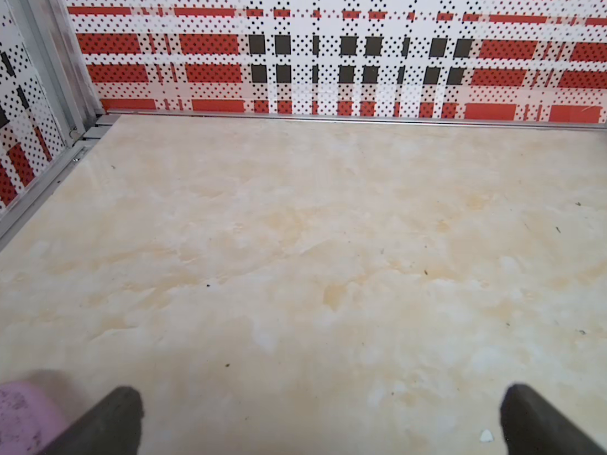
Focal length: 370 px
The left/right gap between the gripper fingers and the lilac disc measures 14 cm to the left.
To line the gripper up with the lilac disc in its own frame, it must move 7 cm down.
From where the picture was taken, the lilac disc is about 16 cm away.
